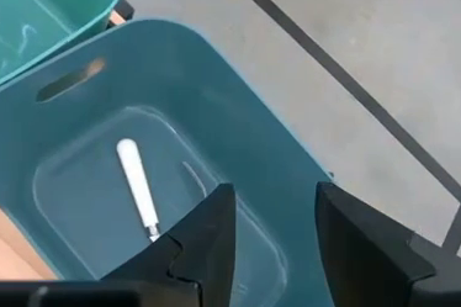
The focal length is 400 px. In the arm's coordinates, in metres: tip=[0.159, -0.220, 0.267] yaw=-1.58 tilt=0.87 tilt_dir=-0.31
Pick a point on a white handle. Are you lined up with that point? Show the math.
White handle: at (128, 153)
Where the gripper would land if lowered vertically: (145, 283)
Error right in the image ≈ -0.029 m
Error up in the image ≈ 0.110 m
Image right, in the arm's axes = (cos(yaw), sin(yaw)) = (cos(-1.58), sin(-1.58)) = (-0.009, -1.000)
Image up, in the arm's axes = (-sin(yaw), cos(yaw)) = (1.000, -0.009)
Move = error right × image right + error up × image up = -0.029 × (-0.009, -1.000) + 0.110 × (1.000, -0.009) = (0.110, 0.028) m
New position = tip + move = (0.159, -0.220) + (0.110, 0.028) = (0.269, -0.192) m
Length of the move = √(0.110² + 0.028²) = 0.114 m
Lined up (within 0.02 m)? 0.114 ≥ 0.02, so no
